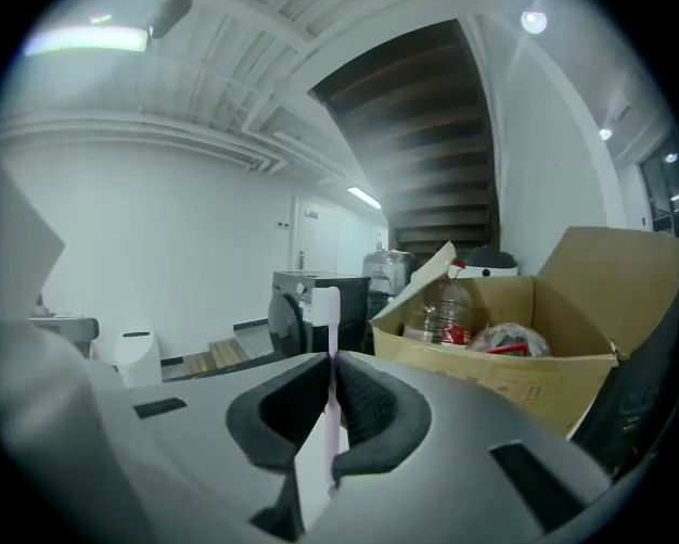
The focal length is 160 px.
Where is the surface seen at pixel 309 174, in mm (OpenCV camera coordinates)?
(-494, -1647, 2490)

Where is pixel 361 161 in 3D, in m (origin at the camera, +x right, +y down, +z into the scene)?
(0.237, -1.142, 1.497)

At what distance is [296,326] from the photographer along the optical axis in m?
0.907

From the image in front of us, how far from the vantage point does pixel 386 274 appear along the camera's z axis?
1523mm

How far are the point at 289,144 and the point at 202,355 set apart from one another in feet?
8.777

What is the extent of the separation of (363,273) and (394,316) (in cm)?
112.9

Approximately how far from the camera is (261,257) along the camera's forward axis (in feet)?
7.022

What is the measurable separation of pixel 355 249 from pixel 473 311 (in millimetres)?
3218

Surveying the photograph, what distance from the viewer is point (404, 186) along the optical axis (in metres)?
1.588

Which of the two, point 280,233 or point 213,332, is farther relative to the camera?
point 280,233

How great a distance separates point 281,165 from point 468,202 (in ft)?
7.422

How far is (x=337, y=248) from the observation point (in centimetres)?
331.0

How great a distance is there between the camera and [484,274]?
2.776 ft

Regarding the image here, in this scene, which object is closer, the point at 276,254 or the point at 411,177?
the point at 411,177

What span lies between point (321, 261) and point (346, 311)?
6.583ft

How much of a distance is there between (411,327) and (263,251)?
2104 millimetres

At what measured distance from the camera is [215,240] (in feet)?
5.404

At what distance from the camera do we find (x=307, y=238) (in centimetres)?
271.9

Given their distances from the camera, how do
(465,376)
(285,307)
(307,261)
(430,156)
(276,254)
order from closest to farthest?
(465,376) → (285,307) → (430,156) → (276,254) → (307,261)

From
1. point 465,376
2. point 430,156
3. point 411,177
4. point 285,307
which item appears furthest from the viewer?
point 411,177

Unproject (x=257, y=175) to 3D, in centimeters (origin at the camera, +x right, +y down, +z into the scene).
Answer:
(-114.6, -136.3, 195.6)

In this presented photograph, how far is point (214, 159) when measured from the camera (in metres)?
1.472

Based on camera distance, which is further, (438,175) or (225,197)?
(225,197)
